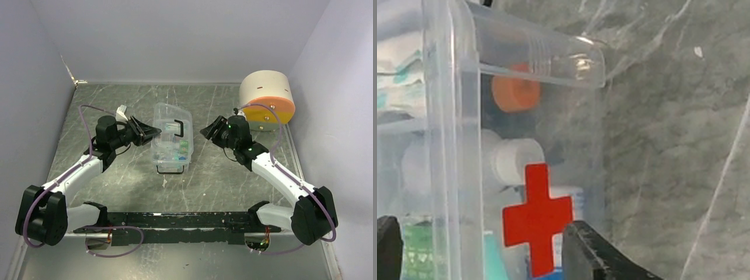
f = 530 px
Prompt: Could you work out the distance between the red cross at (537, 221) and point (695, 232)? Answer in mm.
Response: 84 millimeters

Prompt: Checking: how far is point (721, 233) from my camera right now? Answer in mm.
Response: 277 millimeters

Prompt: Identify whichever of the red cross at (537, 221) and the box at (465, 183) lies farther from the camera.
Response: the red cross

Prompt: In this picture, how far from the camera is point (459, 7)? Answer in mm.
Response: 221 millimeters

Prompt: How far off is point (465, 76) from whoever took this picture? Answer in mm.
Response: 222 millimeters

